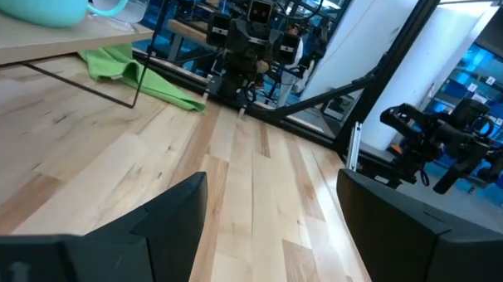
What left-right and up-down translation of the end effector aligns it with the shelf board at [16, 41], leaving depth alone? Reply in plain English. To face the shelf board at [16, 41] head-on, the hand should translate 175 mm left and 54 mm up.
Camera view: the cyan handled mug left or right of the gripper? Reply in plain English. The lateral correction needed for the cyan handled mug is to the left.
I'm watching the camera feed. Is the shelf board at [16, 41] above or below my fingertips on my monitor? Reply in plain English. In the photo, the shelf board at [16, 41] is above the fingertips.
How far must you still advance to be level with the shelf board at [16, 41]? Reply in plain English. The approach-axis offset between the TCP and the shelf board at [16, 41] is 105 mm.
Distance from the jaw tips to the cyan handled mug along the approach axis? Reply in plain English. In the gripper's forward direction, the gap from the tips to the cyan handled mug measures 160 mm.
